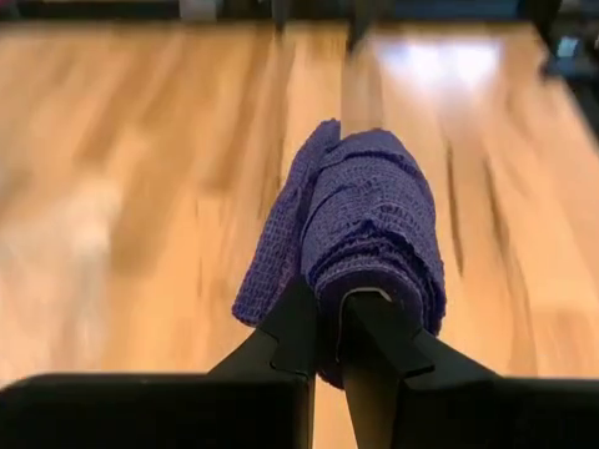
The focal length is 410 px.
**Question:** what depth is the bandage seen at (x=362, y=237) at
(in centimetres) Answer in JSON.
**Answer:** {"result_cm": 9.9}

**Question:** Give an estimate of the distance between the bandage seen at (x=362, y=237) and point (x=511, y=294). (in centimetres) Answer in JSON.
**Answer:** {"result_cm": 22.9}

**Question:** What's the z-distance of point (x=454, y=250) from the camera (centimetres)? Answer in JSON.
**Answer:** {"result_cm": 30.7}

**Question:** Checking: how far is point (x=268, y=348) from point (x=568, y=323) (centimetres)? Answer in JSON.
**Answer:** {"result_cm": 27.4}

